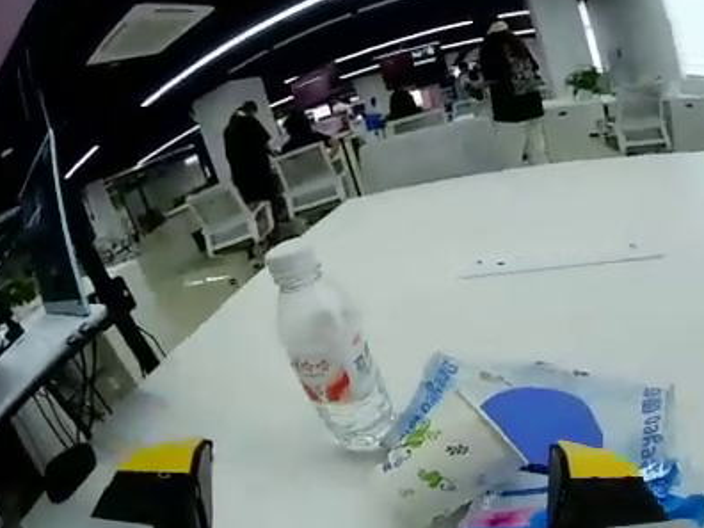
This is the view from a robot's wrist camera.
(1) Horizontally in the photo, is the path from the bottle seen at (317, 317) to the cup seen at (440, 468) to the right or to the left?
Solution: right
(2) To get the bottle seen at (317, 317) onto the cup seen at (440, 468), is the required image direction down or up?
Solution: down
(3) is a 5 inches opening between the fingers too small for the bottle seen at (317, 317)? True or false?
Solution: false
